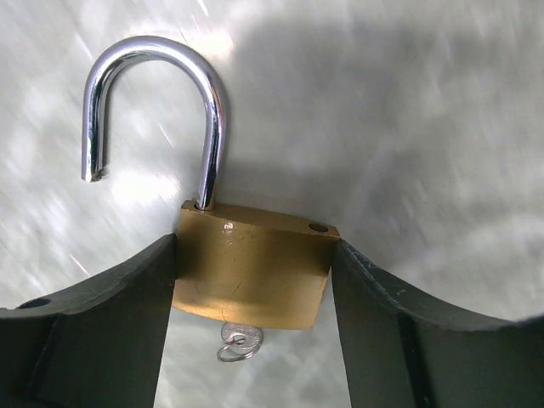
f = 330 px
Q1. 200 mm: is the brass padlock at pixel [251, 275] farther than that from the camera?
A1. No

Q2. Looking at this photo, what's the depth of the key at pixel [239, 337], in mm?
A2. 176 mm

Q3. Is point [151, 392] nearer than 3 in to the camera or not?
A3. No

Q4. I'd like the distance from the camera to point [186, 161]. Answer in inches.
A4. 6 in

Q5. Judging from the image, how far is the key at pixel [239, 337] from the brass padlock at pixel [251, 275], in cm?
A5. 6 cm

